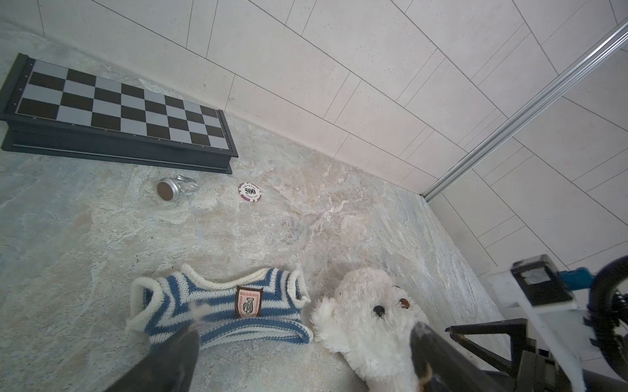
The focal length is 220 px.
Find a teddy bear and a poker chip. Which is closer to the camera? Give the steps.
Teddy bear: at (363, 321), depth ≈ 26.3 cm
Poker chip: at (249, 191), depth ≈ 37.9 cm
Depths: 26.3 < 37.9
Closer to the camera: teddy bear
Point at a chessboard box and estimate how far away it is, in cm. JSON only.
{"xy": [42, 136], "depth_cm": 24.0}
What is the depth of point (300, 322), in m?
0.271
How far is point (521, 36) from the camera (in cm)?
52.4
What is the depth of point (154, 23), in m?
0.397
